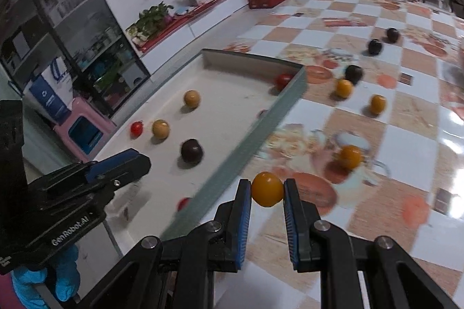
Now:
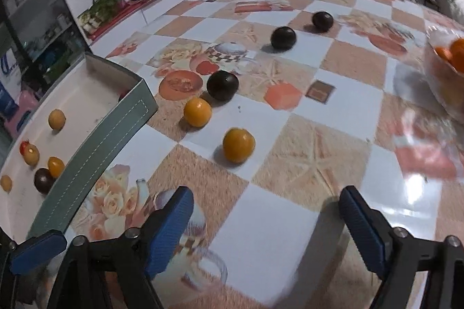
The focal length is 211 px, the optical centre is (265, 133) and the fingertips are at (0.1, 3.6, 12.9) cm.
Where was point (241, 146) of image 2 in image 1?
[381, 104]
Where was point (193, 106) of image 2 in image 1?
[343, 84]
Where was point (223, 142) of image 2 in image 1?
[369, 103]
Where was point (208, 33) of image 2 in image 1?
[315, 41]
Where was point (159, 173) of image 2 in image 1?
[329, 124]
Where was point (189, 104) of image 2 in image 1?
[340, 83]
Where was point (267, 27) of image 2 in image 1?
[357, 38]
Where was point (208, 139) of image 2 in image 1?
[354, 104]
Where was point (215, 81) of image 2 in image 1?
[350, 70]
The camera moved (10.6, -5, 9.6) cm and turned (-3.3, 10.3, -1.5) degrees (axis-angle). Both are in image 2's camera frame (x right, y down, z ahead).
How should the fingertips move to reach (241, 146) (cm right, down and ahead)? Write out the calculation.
Match in image 1: (381, 104)
Lens distortion: too large to triangulate
Estimated depth ~ 12.9 cm
Right of the camera = (x - centre x) * depth / focal length = (241 - 265) * 12.9 / 211 = -1.5 cm
Down from the camera = (y - centre y) * depth / focal length = (146 - 133) * 12.9 / 211 = 0.8 cm
Offset = (right, down, depth) - fingertips = (-1.5, 0.8, 12.9) - (0.1, 3.6, 12.9) = (-1.6, -2.8, 0.0) cm
Would closing now pinch that exact spot? no
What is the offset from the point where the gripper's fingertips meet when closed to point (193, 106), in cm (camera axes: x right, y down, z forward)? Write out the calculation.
Match in image 1: (343, 84)
Lens distortion: too large to triangulate
Estimated depth ~ 14.9 cm
Right of the camera ~ -5.3 cm
Down from the camera ~ -2.0 cm
Offset = (right, down, depth) - fingertips = (-5.3, -2.0, 14.9) - (0.1, 3.6, 12.9) = (-5.4, -5.6, 2.0) cm
Would closing now pinch that exact spot? no
